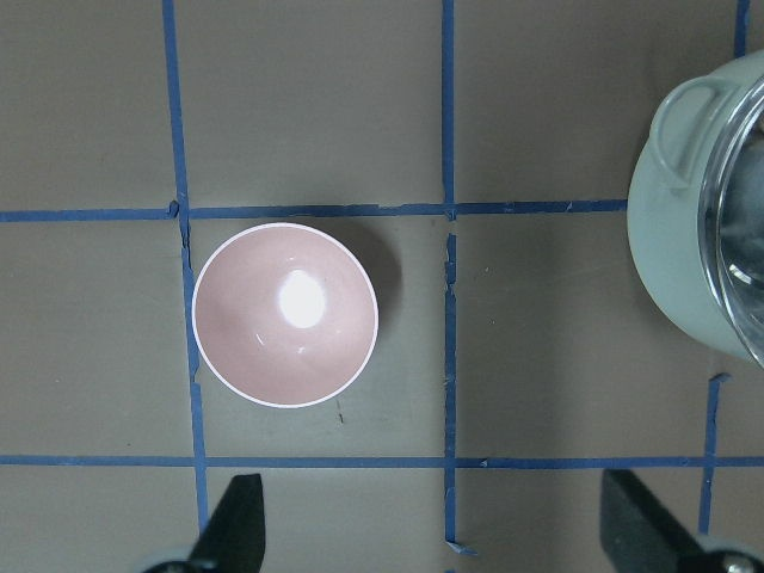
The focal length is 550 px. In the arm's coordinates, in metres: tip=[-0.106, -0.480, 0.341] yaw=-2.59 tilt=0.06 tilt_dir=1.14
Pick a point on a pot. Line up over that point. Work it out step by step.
Pot: at (696, 197)
Going straight down, the gripper lands at: (416, 299)
Gap right in the picture ≈ 0.179 m
Gap up in the picture ≈ 0.086 m
Picture right, in the arm's axes = (cos(yaw), sin(yaw)) = (cos(-2.59), sin(-2.59)) = (-0.852, -0.524)
Picture up, in the arm's axes = (-sin(yaw), cos(yaw)) = (0.524, -0.852)
Move = gap right * picture right + gap up * picture up = 0.179 * (-0.852, -0.524) + 0.086 * (0.524, -0.852) = (-0.107, -0.167) m
Target = tip + move = (-0.106, -0.480) + (-0.107, -0.167) = (-0.213, -0.647) m
Distance to move = sqrt((-0.107)^2 + (-0.167)^2) = 0.198 m
Lined up already (within 0.02 m)? 0.198 >= 0.02, so no
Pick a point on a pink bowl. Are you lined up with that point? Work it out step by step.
Pink bowl: at (284, 313)
Going straight down, the gripper lands at: (416, 299)
Gap right in the picture ≈ -0.119 m
Gap up in the picture ≈ -0.011 m
Picture right, in the arm's axes = (cos(yaw), sin(yaw)) = (cos(-2.59), sin(-2.59)) = (-0.852, -0.524)
Picture up, in the arm's axes = (-sin(yaw), cos(yaw)) = (0.524, -0.852)
Move = gap right * picture right + gap up * picture up = -0.119 * (-0.852, -0.524) + (-0.011) * (0.524, -0.852) = (0.096, 0.072) m
Target = tip + move = (-0.106, -0.480) + (0.096, 0.072) = (-0.010, -0.408) m
Distance to move = sqrt(0.096^2 + 0.072^2) = 0.120 m
Lined up (within 0.02 m)? 0.120 >= 0.02, so no
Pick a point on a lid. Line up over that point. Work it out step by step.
Lid: at (735, 196)
Going straight down, the gripper lands at: (416, 299)
Gap right in the picture ≈ 0.249 m
Gap up in the picture ≈ 0.088 m
Picture right, in the arm's axes = (cos(yaw), sin(yaw)) = (cos(-2.59), sin(-2.59)) = (-0.852, -0.524)
Picture up, in the arm's axes = (-sin(yaw), cos(yaw)) = (0.524, -0.852)
Move = gap right * picture right + gap up * picture up = 0.249 * (-0.852, -0.524) + 0.088 * (0.524, -0.852) = (-0.166, -0.205) m
Target = tip + move = (-0.106, -0.480) + (-0.166, -0.205) = (-0.272, -0.685) m
Distance to move = sqrt((-0.166)^2 + (-0.205)^2) = 0.264 m
Lined up already (within 0.02 m)? 0.264 >= 0.02, so no
